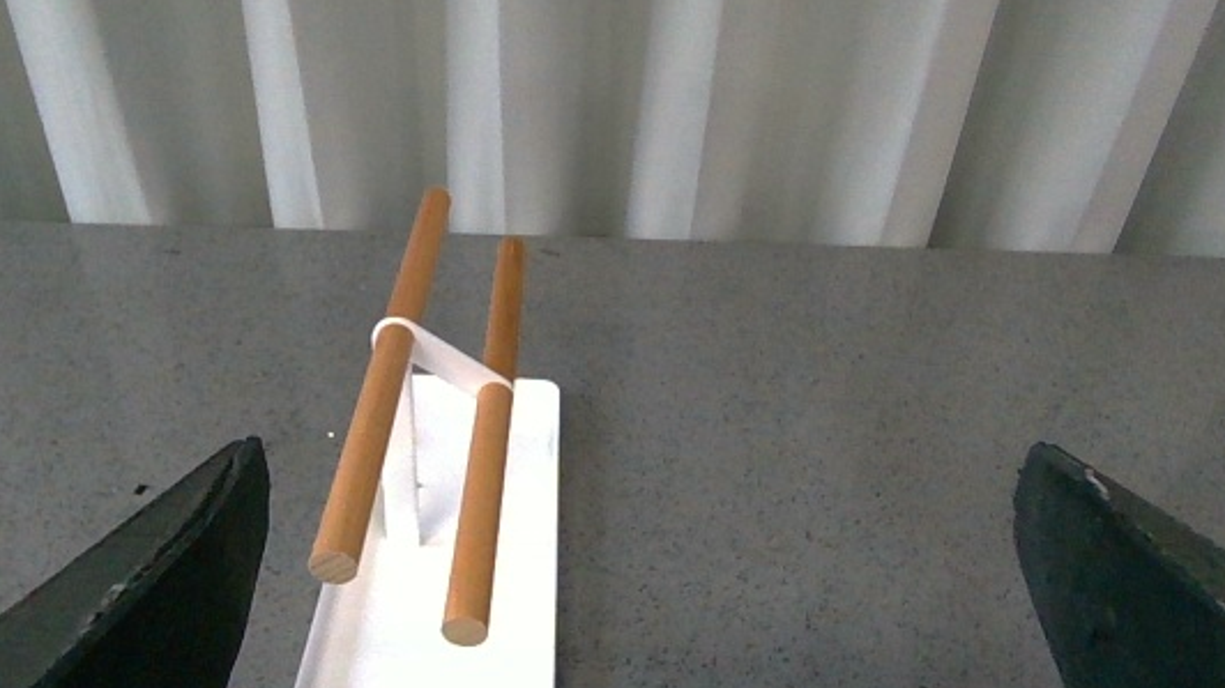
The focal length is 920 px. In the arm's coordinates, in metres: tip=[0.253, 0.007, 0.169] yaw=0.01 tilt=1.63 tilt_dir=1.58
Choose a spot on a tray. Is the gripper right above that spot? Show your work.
Tray: pixel (427, 686)
Spot straight below the gripper: below the picture
Gap right in the picture ≈ -0.052 m
Gap up in the picture ≈ 0.183 m
Picture right, in the arm's axes = (cos(yaw), sin(yaw)) = (cos(0.01), sin(0.01)) = (1.000, 0.010)
Picture up, in the arm's axes = (-sin(yaw), cos(yaw)) = (-0.010, 1.000)
Move = gap right × picture right + gap up × picture up = -0.052 × (1.000, 0.010) + 0.183 × (-0.010, 1.000) = (-0.054, 0.182) m
New position = tip + move = (0.253, 0.007) + (-0.054, 0.182) = (0.199, 0.189) m
Length of the move = √((-0.054)² + 0.182²) = 0.190 m
Lined up (within 0.02 m)? 0.190 ≥ 0.02, so no
